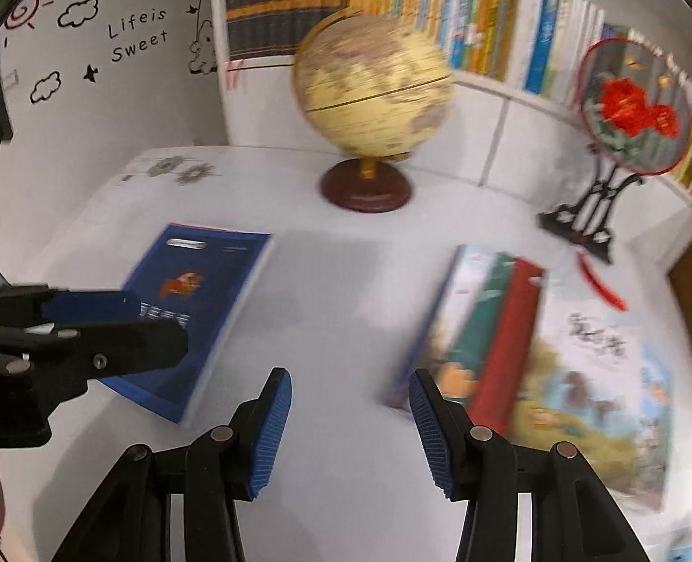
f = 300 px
(1) Is the spot at [480, 171] nearer to the camera than the spot at [403, 135], or the other way round? Tell me briefly.
Solution: Closer: the spot at [403, 135]
(2) What's the spatial distance between the spot at [376, 462] and the spot at [403, 135]? Answer in a sentence.
Solution: The distance is about 31.3 centimeters.
(3) camera distance: the spot at [243, 318] less than the spot at [448, 405]?
Solution: No.
(4) distance camera the spot at [144, 434]
Answer in a sentence.
Solution: The camera is 19.5 centimeters from the spot at [144, 434].
(5) What's the distance to the spot at [376, 462] from the camera position? Answer in a sentence.
Solution: It's about 19.7 centimeters away.
(6) How far is the spot at [144, 434] away from the spot at [519, 144]? Answer in a sentence.
Solution: I get 61.7 centimeters.
(7) How far is the spot at [519, 144] from me, looking through this camera? Tell me briefly.
Solution: 39.2 centimeters from the camera.
